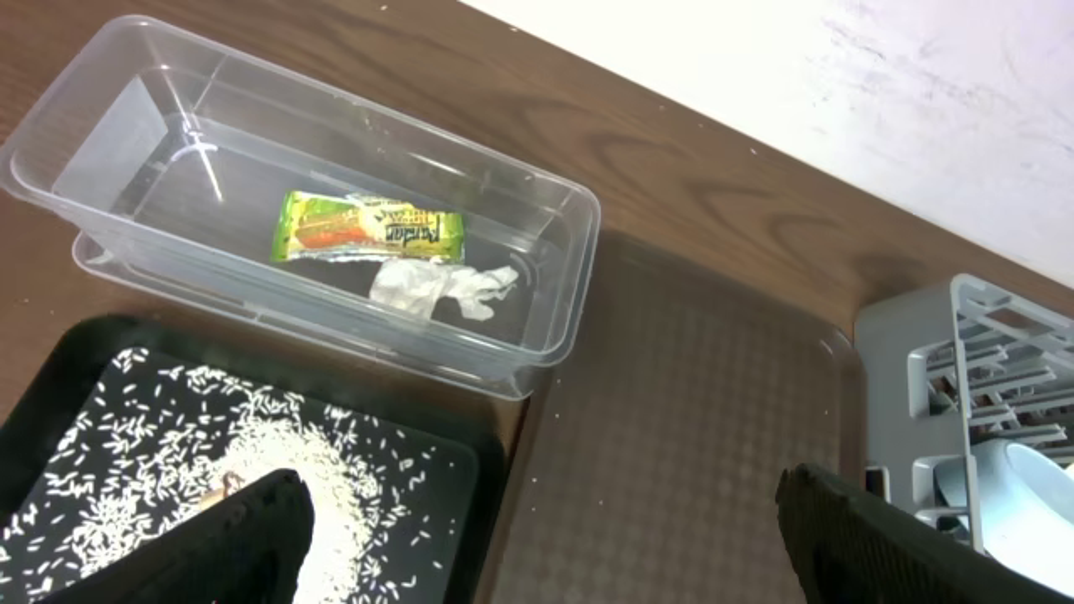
the snack wrapper real width ... 4.9 centimetres
physical length of the snack wrapper ... 13.2 centimetres
viewer distance to the black tray at (103,336) ... 34.5 centimetres
